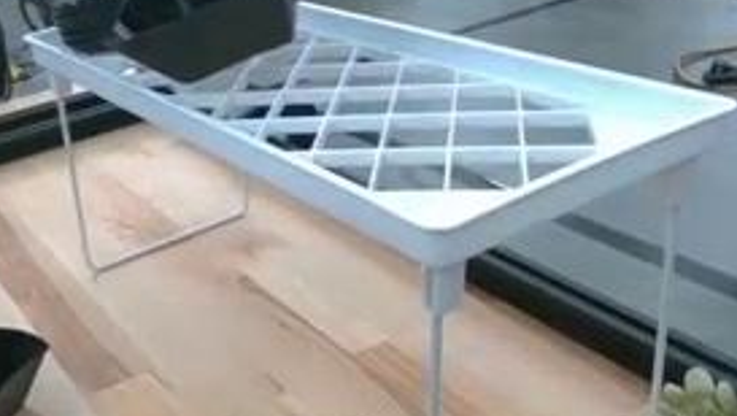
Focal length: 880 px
- Which lies at a shorter distance from the camera: point (390, 333) or point (279, 9)?
= point (279, 9)
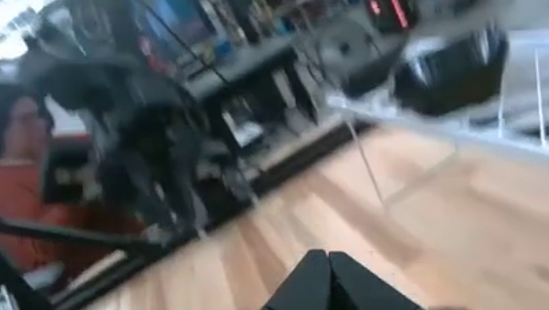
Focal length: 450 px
- Which lies at a shorter distance from the camera: point (13, 287) or point (487, 126)?
= point (487, 126)
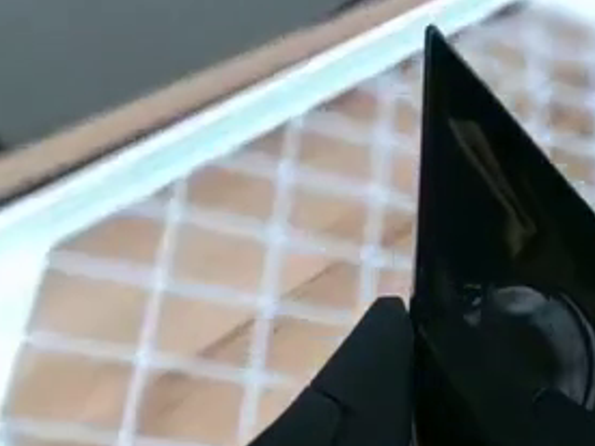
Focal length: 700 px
- Which lies at a shorter distance from the camera: point (535, 296) or point (89, 16)?
= point (535, 296)
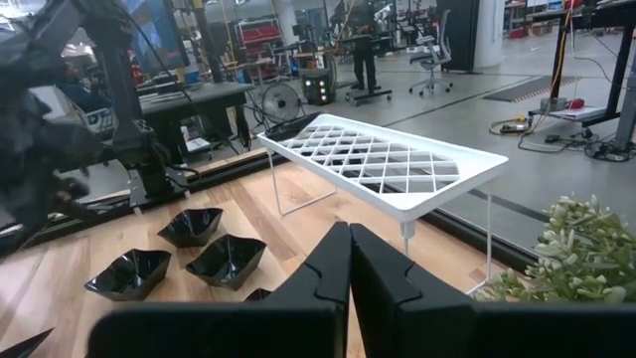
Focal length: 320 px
- Which lies at a shorter distance from the camera: point (33, 257) or point (485, 73)?
= point (33, 257)
